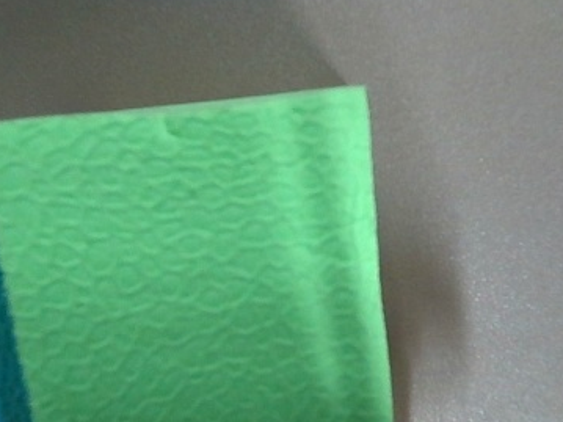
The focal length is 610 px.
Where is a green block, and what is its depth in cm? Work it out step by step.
Position in the image: (188, 248)
Edge pixels: (12, 305), (377, 269)
Size in pixels = √((377 - 12)² + (305 - 269)²) = 367 px
Actual size ≈ 5.7 cm
Distance = focal length × actual size / size in pixels = 610 × 5.7 / 367 = 9.5 cm
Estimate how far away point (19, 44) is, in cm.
14.4
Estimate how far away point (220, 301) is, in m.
0.094
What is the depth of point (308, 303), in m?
0.094
